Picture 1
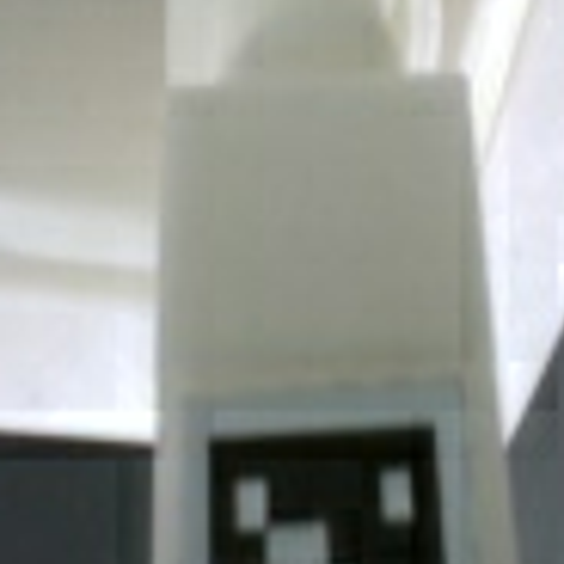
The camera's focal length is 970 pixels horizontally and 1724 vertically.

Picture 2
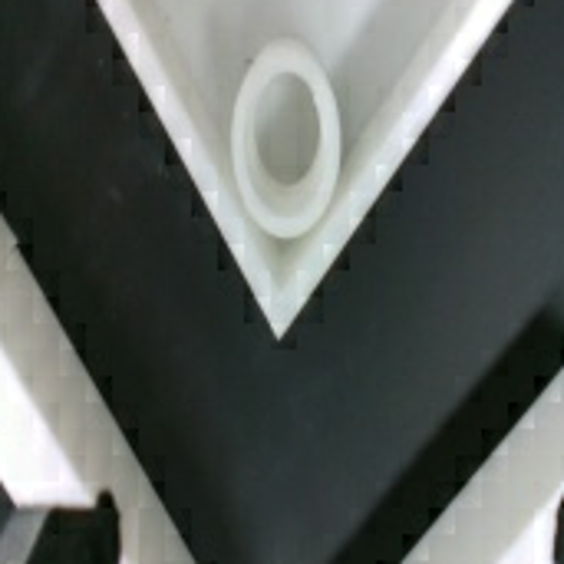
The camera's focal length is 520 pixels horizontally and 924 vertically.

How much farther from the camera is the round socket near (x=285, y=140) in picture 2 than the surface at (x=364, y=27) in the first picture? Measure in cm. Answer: 9.0 centimeters
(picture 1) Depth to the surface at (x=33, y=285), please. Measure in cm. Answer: 12.8 centimeters
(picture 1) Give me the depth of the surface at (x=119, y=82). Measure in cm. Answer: 13.2 centimeters
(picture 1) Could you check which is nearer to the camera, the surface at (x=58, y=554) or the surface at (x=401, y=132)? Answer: the surface at (x=401, y=132)
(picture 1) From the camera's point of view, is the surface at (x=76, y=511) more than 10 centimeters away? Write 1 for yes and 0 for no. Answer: 1
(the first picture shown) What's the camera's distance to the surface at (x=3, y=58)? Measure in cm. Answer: 13.0 centimeters
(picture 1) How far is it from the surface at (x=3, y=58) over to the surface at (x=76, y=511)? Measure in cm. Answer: 9.1 centimeters
